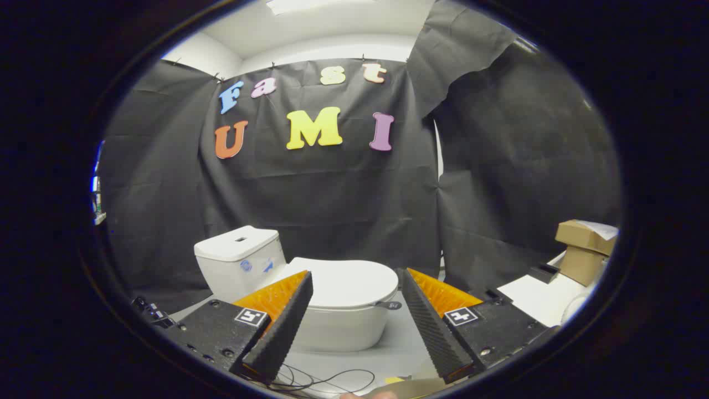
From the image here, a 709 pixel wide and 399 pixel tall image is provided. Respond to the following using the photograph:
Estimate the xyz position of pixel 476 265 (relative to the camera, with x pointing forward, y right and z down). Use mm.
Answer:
(668, 558, 347)

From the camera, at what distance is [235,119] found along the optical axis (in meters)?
1.08

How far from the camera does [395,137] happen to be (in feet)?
3.81

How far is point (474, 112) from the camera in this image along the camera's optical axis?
53.8cm

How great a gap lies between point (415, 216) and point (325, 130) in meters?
0.93

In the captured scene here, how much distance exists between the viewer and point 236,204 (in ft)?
3.80

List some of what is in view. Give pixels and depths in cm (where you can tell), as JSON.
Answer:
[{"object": "black cloth wall", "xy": [343, 199], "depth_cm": 122.6}, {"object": "pale floor", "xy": [399, 338]}, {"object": "toilet lid", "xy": [347, 282], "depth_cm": 55.0}]

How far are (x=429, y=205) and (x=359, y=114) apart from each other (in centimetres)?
87.5

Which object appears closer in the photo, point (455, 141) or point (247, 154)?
point (455, 141)

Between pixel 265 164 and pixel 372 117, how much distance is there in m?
0.87

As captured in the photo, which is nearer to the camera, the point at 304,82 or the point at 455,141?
the point at 455,141

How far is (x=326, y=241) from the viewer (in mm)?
1259

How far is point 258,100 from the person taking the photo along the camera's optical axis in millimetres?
1088

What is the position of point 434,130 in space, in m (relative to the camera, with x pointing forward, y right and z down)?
(1.001, 0.488, -0.538)

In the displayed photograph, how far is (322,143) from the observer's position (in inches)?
44.78

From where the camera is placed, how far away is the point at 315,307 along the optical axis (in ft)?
1.35

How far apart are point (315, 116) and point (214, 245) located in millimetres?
1122

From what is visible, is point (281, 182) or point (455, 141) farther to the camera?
point (281, 182)
